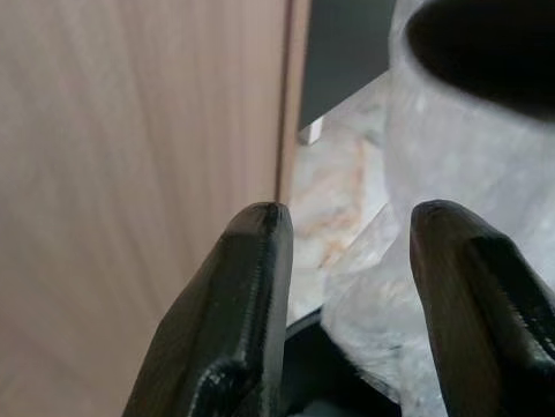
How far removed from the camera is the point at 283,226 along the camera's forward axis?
87mm

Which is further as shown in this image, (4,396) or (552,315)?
(4,396)

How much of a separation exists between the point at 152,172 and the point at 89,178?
0.044 metres

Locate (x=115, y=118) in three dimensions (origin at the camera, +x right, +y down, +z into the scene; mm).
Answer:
(-82, -46, 242)

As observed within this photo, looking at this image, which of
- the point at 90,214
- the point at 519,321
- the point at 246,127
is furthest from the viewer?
the point at 246,127

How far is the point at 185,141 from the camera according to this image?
29.8cm

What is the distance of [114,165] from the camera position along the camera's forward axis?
0.858 ft

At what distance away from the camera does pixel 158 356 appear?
6.3 cm

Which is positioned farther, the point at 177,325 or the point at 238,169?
the point at 238,169

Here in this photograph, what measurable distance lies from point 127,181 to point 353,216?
0.739m

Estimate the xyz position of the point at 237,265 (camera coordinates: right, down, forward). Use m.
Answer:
(-0.006, 0.008, 0.072)

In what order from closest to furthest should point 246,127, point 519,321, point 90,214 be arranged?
point 519,321 → point 90,214 → point 246,127

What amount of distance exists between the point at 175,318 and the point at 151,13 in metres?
0.191

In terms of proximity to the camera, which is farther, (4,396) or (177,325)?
(4,396)

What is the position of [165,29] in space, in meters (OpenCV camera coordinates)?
(-0.055, -0.089, 0.230)

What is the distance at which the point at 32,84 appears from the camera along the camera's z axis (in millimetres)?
197

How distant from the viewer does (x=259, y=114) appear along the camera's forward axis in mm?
350

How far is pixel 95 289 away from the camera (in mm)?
316

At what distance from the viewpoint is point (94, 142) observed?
24.0cm

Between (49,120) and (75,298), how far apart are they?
13.6 cm

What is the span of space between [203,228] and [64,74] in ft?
0.648

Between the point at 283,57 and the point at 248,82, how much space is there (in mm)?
36

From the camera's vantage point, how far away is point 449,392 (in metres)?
0.077
